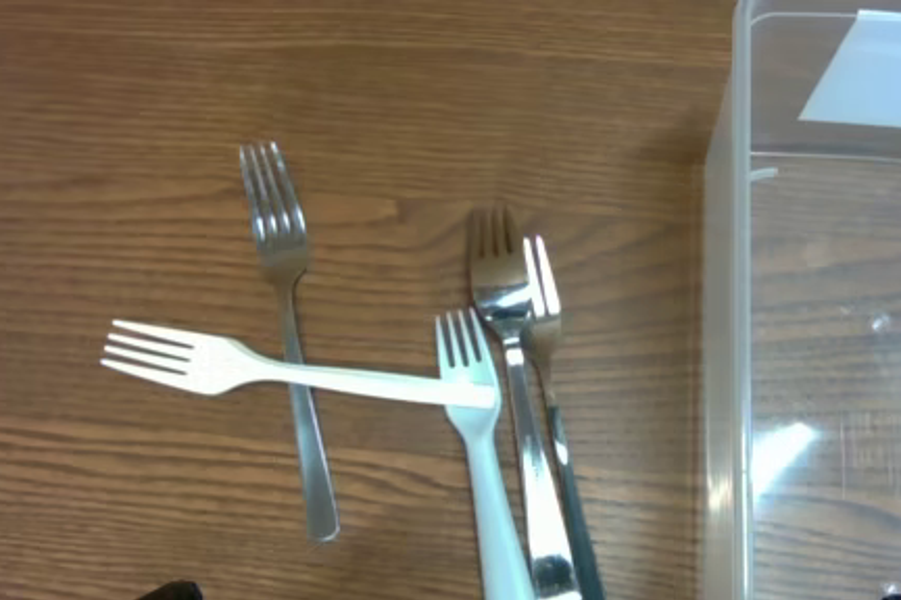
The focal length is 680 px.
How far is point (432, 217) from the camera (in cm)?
32.7
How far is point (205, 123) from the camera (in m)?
0.340
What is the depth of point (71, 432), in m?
0.302
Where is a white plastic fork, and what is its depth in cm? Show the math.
Location: (203, 363)
Edge pixels: (105, 347), (477, 409)
Size in the image = √((477 − 105)² + (409 − 347)²) = 377 px
Real size ≈ 17.6 cm
Depth = focal length × real size ÷ size in the image = 680 × 17.6 ÷ 377 = 31.7 cm
